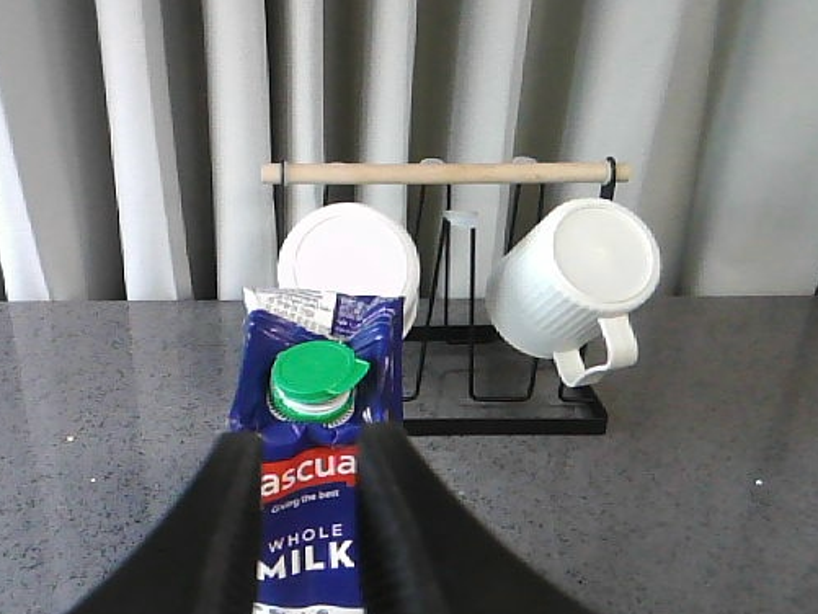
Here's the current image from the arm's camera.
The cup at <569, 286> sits 46.5 cm from the camera.
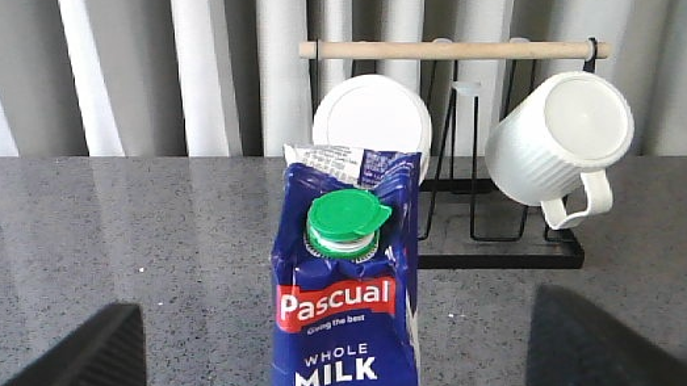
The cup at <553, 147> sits 44.8 cm from the camera.
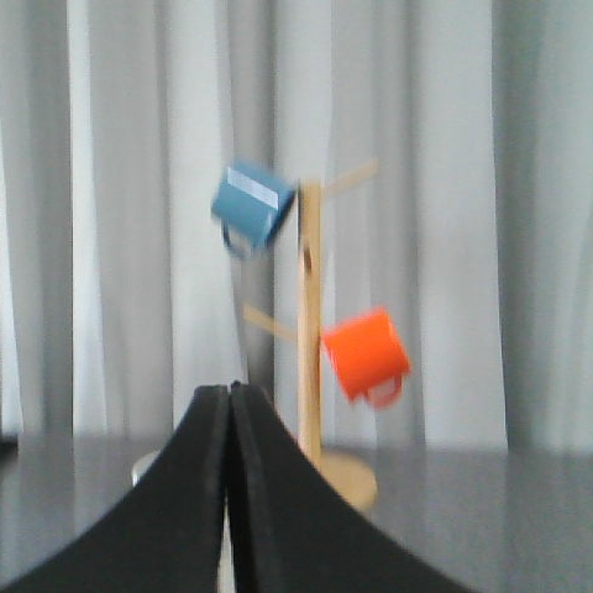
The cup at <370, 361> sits 58.0 cm from the camera.
